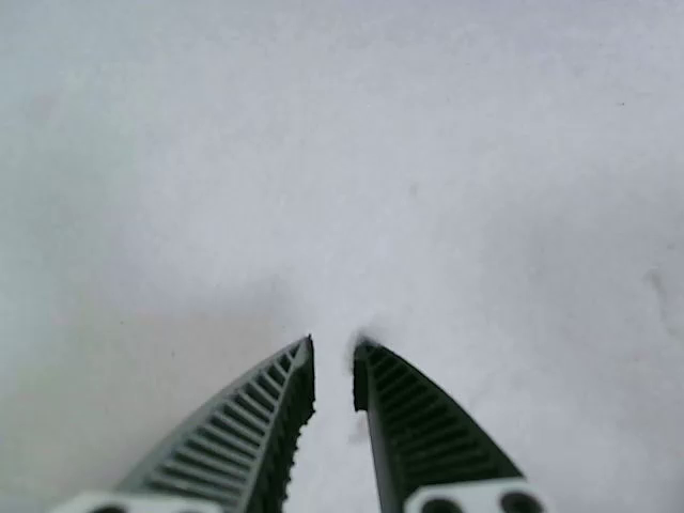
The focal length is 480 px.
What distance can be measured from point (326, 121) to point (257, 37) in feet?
0.16

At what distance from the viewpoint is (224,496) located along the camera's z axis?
80 mm

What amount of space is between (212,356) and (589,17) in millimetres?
209

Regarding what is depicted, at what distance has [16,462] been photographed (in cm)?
15.0

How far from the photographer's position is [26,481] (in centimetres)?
14.8

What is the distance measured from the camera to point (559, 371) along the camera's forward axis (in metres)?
0.17

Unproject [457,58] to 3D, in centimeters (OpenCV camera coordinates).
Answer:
(5.2, -7.9, 20.1)

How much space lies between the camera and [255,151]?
185 millimetres

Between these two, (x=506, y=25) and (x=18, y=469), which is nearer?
(x=18, y=469)

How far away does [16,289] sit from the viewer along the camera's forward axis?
0.17 metres

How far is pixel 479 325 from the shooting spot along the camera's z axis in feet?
0.56

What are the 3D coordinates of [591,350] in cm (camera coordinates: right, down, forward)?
(9.0, 3.4, 16.9)

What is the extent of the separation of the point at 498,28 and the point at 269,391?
0.18 m

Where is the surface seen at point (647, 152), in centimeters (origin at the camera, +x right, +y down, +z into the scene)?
(12.5, -3.9, 19.2)

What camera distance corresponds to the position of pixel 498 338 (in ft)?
0.55

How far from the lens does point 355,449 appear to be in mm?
156

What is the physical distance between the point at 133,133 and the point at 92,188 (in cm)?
2.6

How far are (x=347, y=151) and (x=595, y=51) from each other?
116mm

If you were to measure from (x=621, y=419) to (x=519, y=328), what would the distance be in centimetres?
4.3
